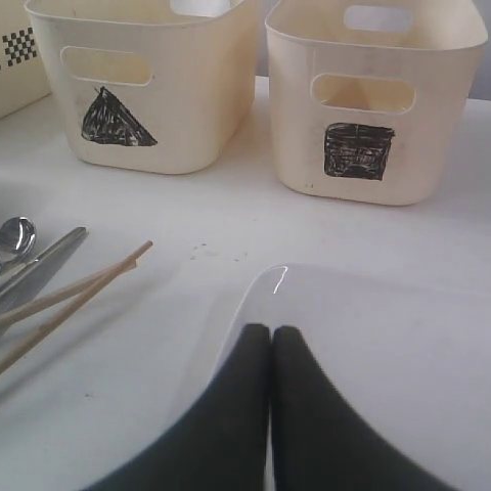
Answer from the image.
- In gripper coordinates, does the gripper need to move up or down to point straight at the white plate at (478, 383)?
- Move the gripper down.
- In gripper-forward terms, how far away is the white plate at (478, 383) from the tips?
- The white plate at (478, 383) is 15.6cm ahead.
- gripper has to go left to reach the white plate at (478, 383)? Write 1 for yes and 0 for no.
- 0
